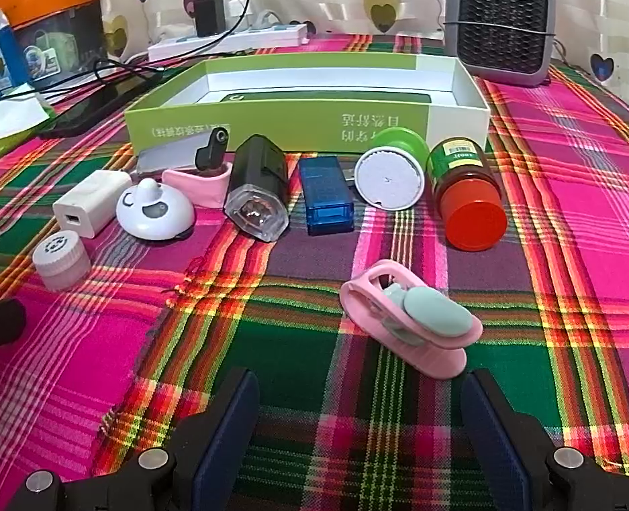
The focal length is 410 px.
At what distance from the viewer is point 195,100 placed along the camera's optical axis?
1.162 feet

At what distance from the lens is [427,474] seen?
9.9cm

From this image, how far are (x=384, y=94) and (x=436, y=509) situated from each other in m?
0.323

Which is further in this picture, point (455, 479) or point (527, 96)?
point (527, 96)

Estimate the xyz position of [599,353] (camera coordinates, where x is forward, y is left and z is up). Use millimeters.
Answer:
(122, -104, -35)

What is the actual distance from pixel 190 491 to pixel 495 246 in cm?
15.8

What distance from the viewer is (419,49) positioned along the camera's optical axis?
0.525m

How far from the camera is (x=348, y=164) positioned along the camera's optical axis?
0.239 meters

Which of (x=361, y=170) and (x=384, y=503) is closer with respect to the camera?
(x=384, y=503)

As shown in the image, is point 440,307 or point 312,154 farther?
point 312,154

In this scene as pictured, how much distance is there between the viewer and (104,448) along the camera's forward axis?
4.32 inches

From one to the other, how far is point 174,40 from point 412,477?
0.700 meters

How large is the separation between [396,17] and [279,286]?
23.71 inches

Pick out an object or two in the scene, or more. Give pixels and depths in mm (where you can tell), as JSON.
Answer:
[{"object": "red-capped bottle", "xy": [467, 192], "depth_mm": 160}, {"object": "pink clip", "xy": [407, 319], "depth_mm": 121}, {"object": "grey mesh-fronted heater", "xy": [499, 22]}, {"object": "white charger", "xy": [89, 201], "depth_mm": 195}, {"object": "open green-and-white cardboard box", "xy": [306, 115], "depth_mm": 237}, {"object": "pink-and-green plaid cloth", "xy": [628, 226], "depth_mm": 181}]

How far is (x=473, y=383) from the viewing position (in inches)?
3.88

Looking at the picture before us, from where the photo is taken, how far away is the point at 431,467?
0.331 ft

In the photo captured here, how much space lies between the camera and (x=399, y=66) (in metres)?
0.338

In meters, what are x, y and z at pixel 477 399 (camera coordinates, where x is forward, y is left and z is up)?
(0.094, -0.041, -0.036)
